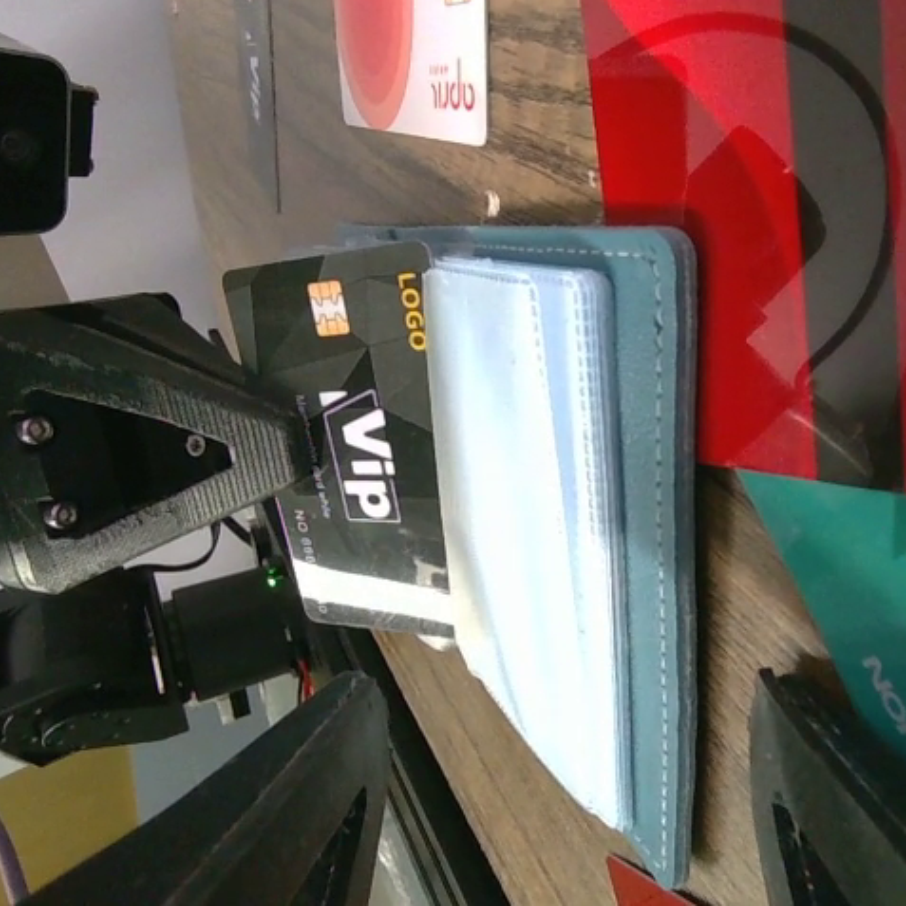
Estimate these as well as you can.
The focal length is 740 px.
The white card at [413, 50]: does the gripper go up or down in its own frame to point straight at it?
The gripper should go up.
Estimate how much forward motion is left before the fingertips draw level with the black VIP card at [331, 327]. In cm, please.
I'd say 7.7 cm.
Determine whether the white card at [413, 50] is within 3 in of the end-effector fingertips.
Nope
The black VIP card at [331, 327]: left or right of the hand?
Left, that's it.
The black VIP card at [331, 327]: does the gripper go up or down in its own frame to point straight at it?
It's up.
